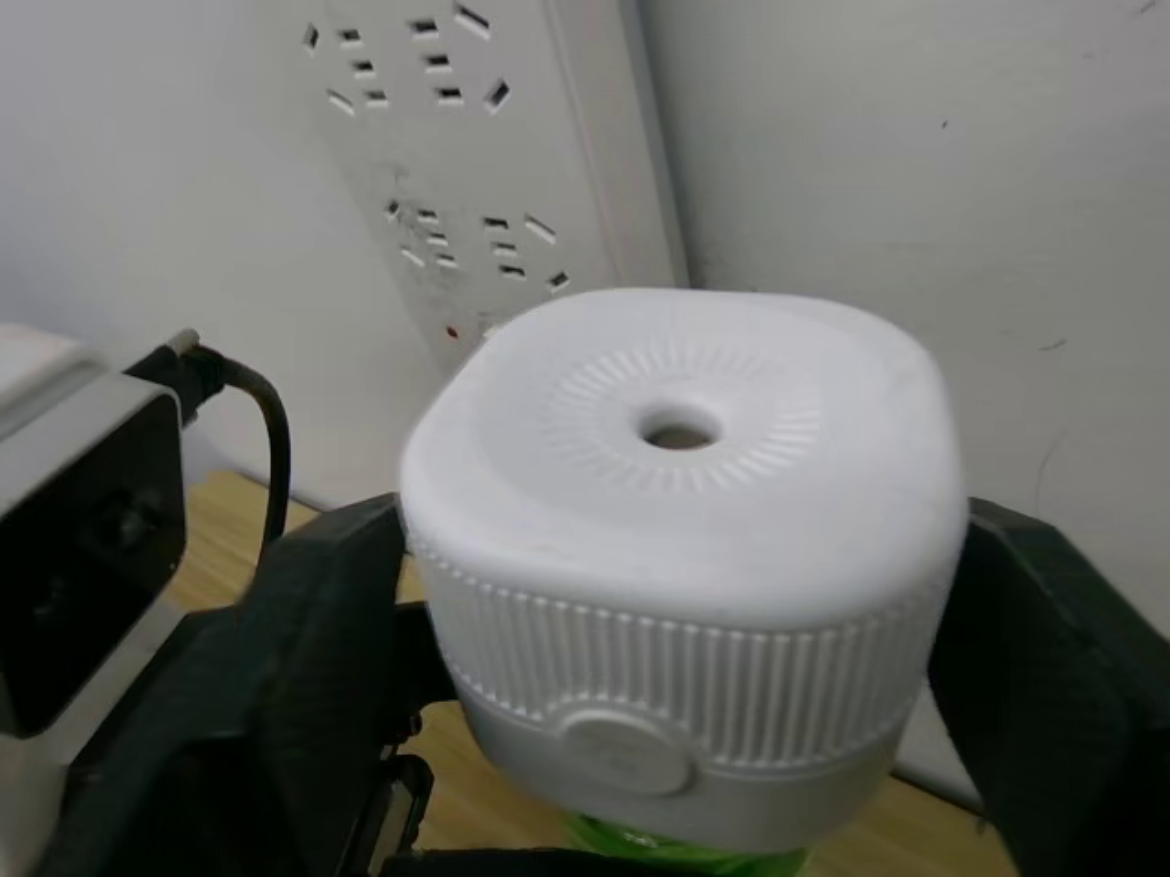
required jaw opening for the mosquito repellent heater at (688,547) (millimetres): 54
